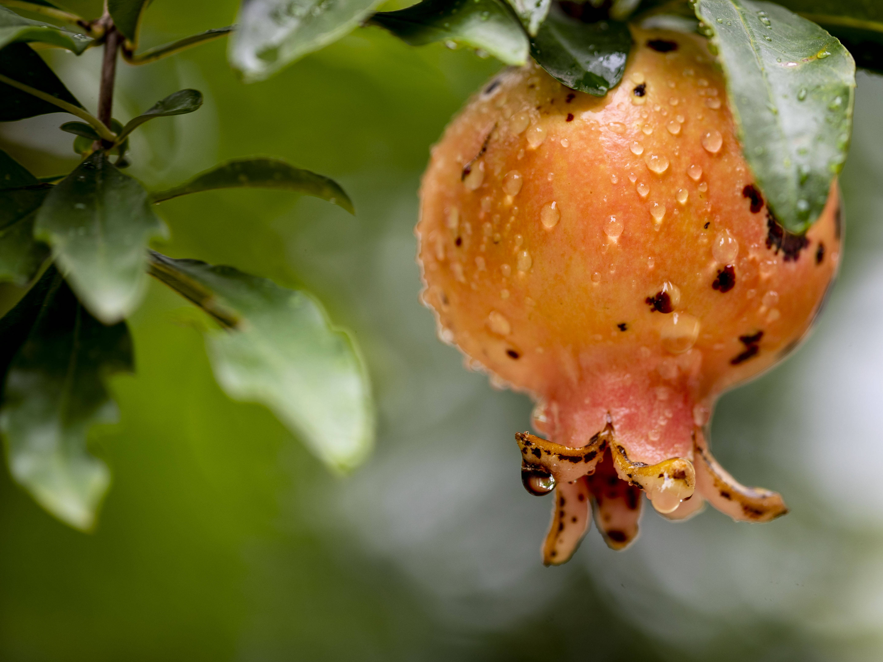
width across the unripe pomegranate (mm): 61
